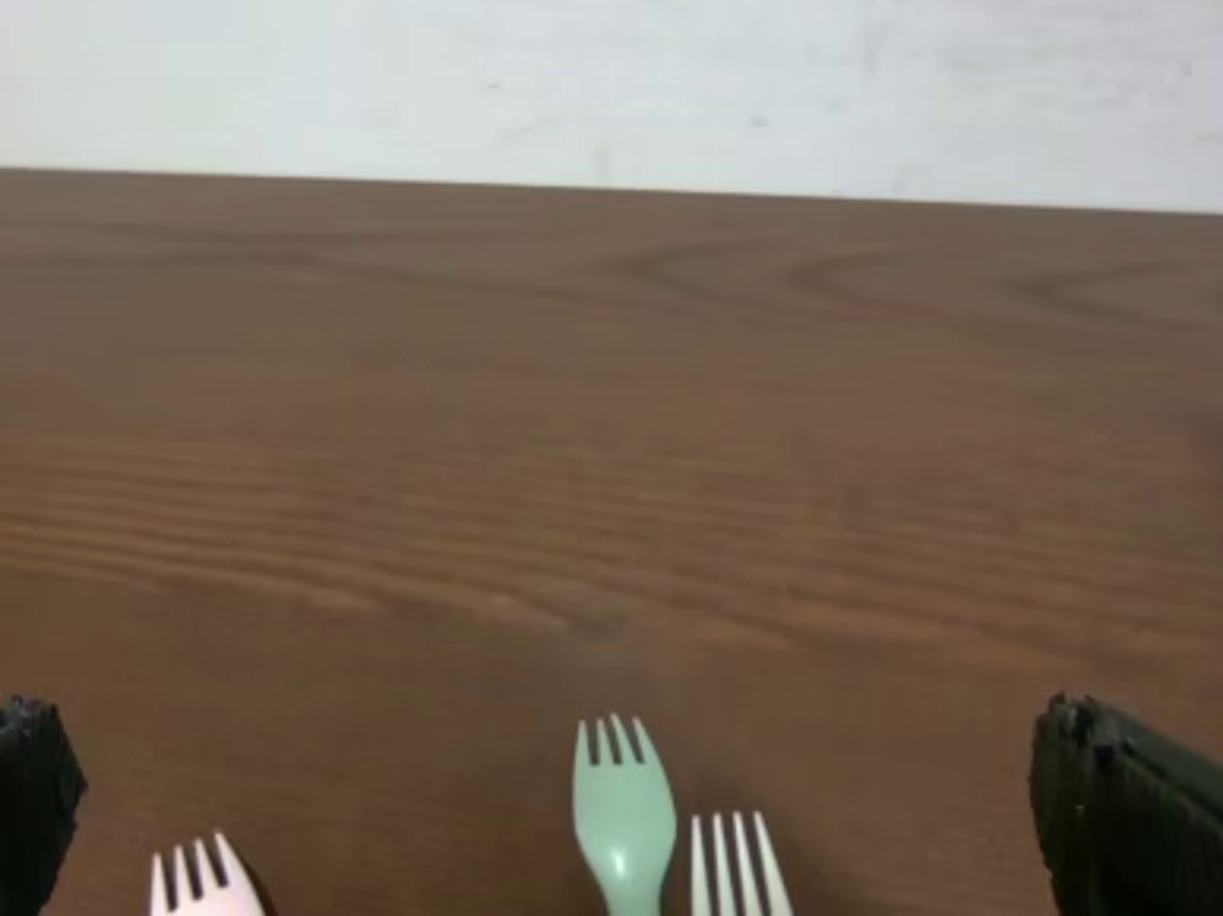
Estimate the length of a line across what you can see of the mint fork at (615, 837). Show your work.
Physical span ≈ 2.5 cm
Endpoints: (576, 837), (674, 837)
Apparent span = 674 − 576 = 98 px
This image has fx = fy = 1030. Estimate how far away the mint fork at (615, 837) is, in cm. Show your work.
Depth = focal length × physical span / apparent span = 1030 × 2.5 / 98 = 26.3 cm
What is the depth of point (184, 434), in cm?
41.9
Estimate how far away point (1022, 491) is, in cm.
38.1
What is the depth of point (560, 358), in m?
0.46
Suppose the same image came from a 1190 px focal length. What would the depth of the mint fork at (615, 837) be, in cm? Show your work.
Depth = focal length × physical span / apparent span = 1190 × 2.5 / 98 = 30.4 cm
